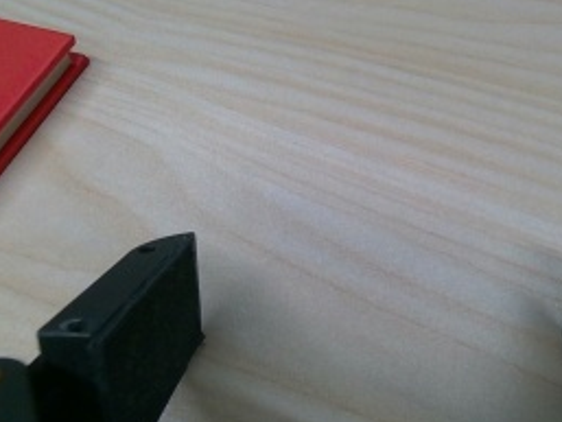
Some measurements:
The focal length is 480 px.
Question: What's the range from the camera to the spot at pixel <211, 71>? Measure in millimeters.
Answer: ~145 millimeters.

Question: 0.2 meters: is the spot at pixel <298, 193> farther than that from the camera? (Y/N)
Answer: N.

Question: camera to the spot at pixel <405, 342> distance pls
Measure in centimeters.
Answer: ~9.7 centimeters.

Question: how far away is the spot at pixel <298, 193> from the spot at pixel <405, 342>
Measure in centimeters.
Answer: ~4.5 centimeters.

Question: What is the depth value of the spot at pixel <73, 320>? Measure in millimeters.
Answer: ~62 millimeters.

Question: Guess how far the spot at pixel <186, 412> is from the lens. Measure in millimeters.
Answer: ~95 millimeters.

